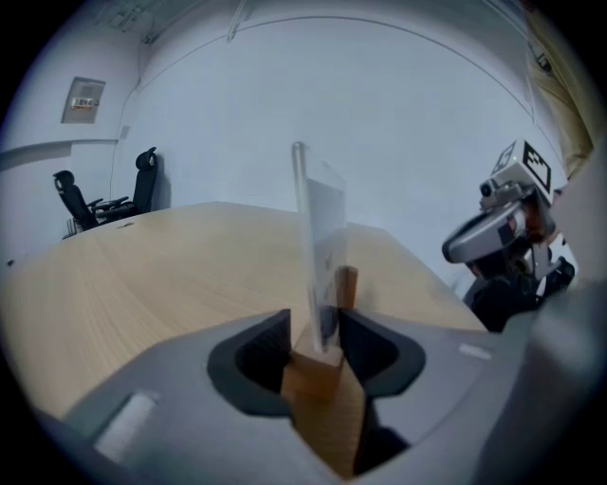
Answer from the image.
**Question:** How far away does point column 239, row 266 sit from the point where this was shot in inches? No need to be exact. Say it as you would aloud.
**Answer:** Nine inches.

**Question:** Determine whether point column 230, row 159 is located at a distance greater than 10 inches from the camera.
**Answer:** Yes.

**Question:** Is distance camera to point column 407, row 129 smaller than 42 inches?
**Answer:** Yes.

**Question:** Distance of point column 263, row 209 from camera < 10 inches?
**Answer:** No.

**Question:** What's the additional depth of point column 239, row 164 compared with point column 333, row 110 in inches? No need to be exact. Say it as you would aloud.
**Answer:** Six inches.

